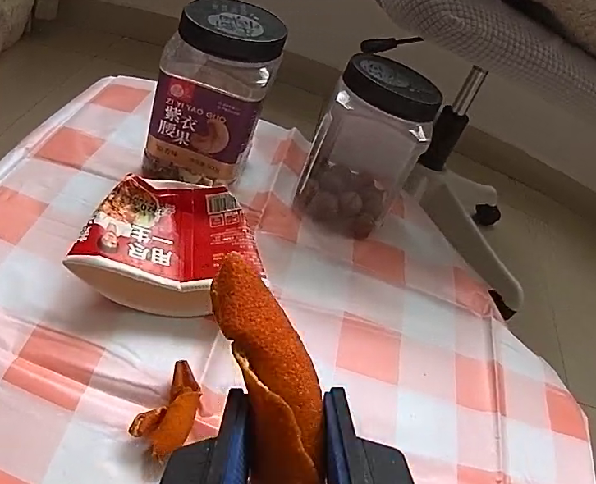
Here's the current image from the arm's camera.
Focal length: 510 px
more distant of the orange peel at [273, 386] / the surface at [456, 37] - The surface at [456, 37]
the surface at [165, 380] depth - 33cm
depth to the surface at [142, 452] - 29cm
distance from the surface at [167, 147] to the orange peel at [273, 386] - 39cm
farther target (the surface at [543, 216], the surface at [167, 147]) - The surface at [543, 216]
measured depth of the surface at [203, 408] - 33cm
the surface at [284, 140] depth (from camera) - 59cm
